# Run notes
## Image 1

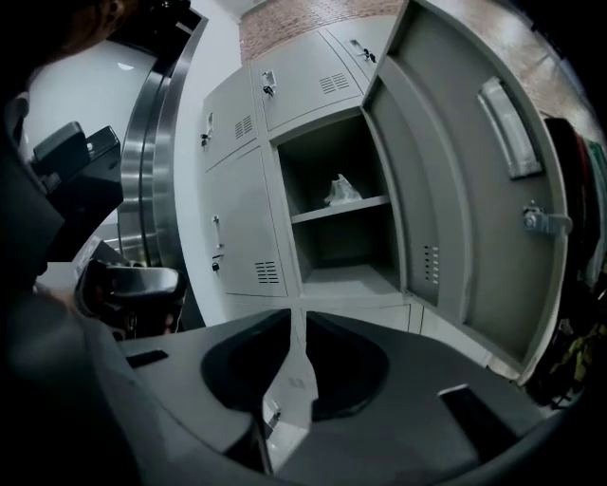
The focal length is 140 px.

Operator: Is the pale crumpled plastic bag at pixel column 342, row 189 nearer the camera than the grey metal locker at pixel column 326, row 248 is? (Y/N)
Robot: Y.
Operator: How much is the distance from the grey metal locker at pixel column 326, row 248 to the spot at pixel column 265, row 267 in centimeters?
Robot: 41.7cm.
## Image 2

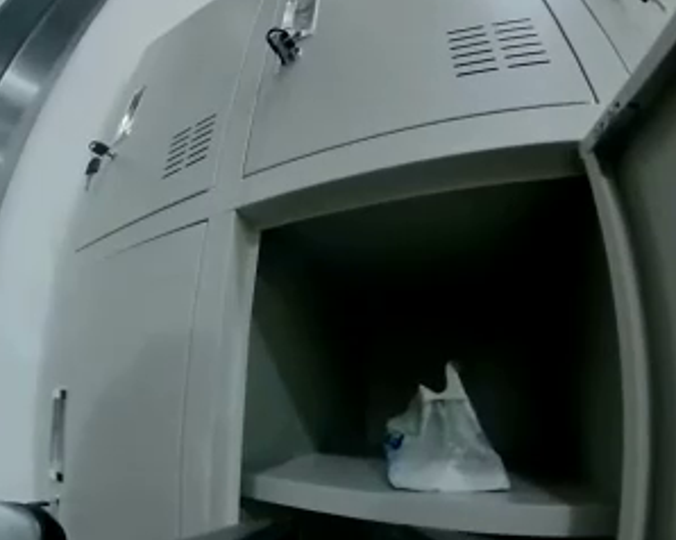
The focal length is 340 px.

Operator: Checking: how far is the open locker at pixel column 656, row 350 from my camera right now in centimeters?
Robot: 12.1cm.
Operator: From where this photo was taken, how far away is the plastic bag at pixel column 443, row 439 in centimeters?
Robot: 21.7cm.
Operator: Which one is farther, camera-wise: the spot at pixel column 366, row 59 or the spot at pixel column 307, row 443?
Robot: The spot at pixel column 307, row 443.
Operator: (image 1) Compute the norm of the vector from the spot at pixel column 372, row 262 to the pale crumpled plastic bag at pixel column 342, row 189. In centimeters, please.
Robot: 33.1cm.
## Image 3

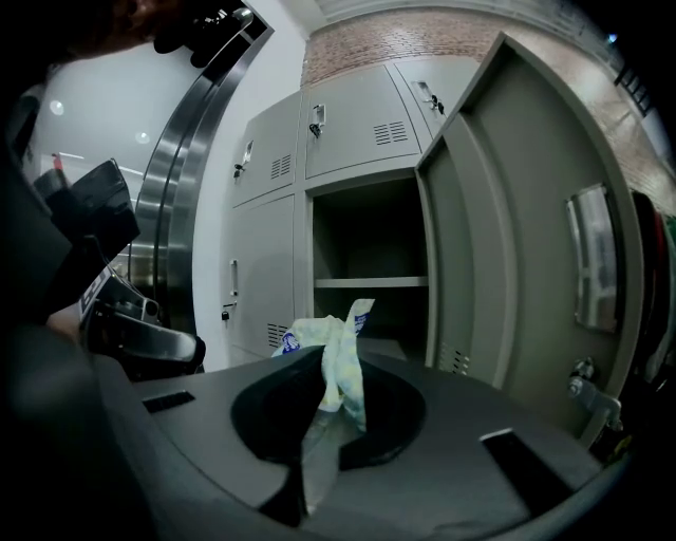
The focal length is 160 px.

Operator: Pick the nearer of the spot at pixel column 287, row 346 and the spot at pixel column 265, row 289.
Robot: The spot at pixel column 287, row 346.
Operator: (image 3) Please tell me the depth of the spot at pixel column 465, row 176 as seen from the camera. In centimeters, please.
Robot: 14.3cm.
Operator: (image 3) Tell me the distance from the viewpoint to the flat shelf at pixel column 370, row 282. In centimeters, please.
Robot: 34.0cm.
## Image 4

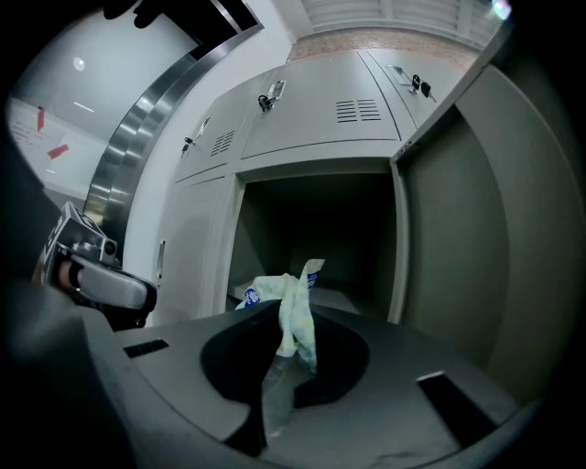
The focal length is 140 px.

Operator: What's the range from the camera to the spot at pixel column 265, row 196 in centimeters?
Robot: 36.2cm.
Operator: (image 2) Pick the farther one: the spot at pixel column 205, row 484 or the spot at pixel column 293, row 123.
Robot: The spot at pixel column 293, row 123.
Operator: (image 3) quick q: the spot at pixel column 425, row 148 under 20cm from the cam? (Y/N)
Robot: N.
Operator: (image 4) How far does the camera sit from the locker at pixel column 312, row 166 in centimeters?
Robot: 18.5cm.
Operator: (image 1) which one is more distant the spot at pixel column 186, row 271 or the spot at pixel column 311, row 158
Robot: The spot at pixel column 311, row 158.
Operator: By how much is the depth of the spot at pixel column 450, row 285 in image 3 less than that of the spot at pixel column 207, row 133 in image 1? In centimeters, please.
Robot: 21.1cm.
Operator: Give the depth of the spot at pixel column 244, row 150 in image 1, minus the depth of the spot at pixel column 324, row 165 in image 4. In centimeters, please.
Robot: 18.7cm.
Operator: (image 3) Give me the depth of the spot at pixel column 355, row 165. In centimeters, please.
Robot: 30.4cm.
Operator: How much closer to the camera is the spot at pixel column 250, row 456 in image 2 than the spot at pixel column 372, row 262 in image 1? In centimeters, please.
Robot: 26.4cm.
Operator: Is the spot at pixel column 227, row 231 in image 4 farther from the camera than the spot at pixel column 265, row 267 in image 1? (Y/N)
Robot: N.
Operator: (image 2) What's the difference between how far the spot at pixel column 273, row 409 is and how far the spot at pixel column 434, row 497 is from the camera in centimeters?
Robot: 13.3cm.
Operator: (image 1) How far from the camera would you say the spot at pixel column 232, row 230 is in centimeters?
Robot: 41.6cm.
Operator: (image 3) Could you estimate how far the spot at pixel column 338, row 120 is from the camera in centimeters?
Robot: 32.2cm.
